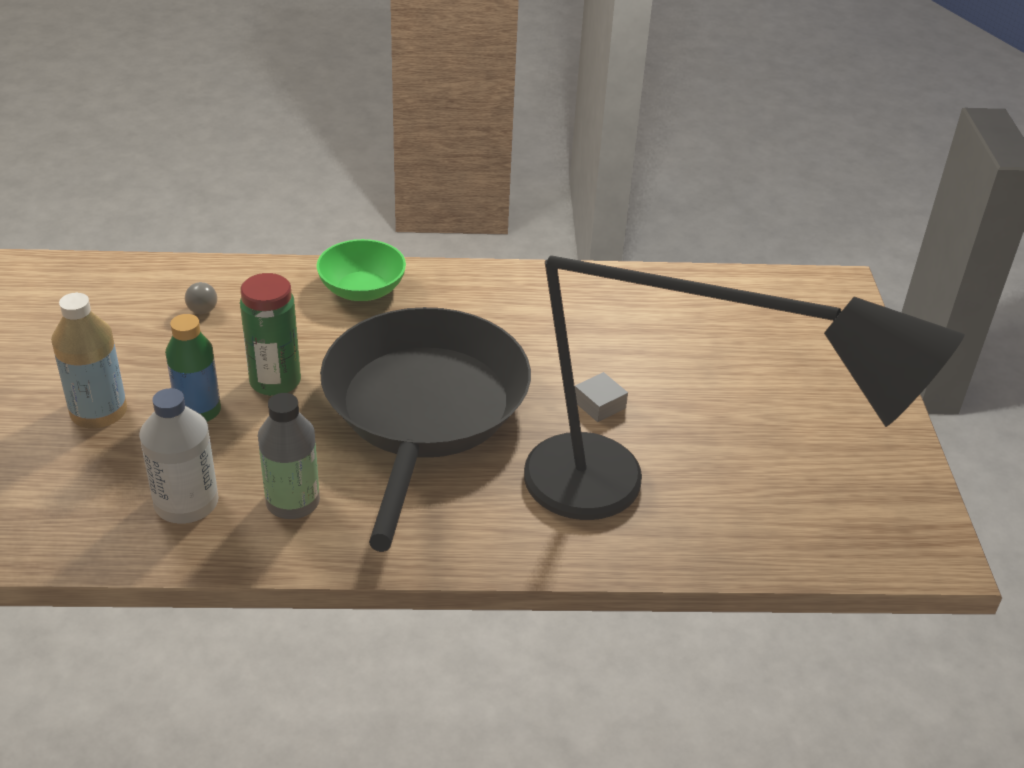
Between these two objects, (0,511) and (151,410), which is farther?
(151,410)

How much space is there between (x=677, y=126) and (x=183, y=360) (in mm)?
2514

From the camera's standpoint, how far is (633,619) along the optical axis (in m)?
2.30

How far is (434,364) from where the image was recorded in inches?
60.68

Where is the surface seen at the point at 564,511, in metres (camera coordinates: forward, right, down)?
(1.353, 0.055, 0.134)

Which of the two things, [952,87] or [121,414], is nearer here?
[121,414]

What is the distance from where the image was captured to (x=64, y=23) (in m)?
4.00

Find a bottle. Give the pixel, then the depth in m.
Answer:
(88,365), 1.382 m

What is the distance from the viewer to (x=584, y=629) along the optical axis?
7.463 feet

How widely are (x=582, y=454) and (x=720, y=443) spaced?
0.18 metres

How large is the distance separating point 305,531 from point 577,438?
0.30m

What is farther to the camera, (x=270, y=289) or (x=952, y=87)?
(x=952, y=87)

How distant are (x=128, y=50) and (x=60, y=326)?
9.062 ft

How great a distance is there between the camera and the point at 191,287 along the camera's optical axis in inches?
62.30

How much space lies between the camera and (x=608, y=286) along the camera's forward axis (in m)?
1.68

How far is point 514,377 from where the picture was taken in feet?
4.92

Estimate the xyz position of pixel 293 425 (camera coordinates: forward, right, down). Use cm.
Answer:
(128.3, -21.8, 4.1)

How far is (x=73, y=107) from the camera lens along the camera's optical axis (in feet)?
11.82
